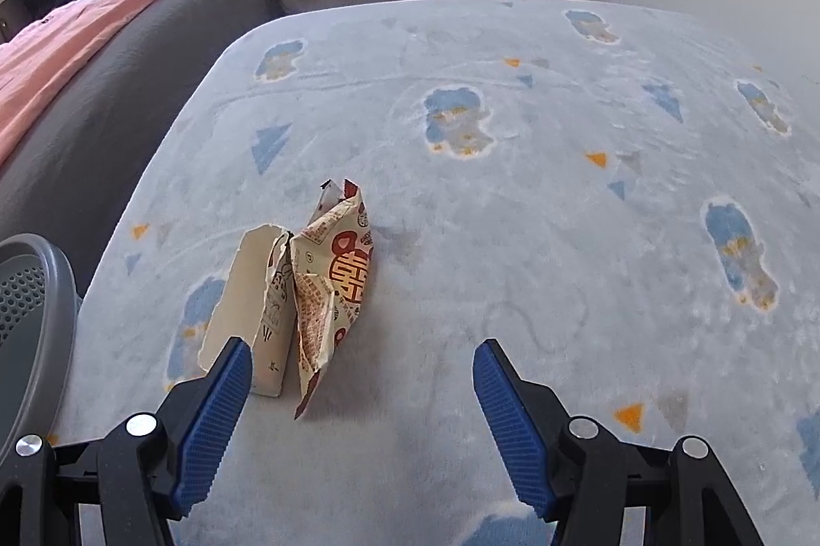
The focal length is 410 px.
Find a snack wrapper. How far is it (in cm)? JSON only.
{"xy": [330, 252], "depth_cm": 21.1}
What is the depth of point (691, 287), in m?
0.18
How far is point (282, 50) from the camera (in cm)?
41.3
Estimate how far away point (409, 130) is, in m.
0.29
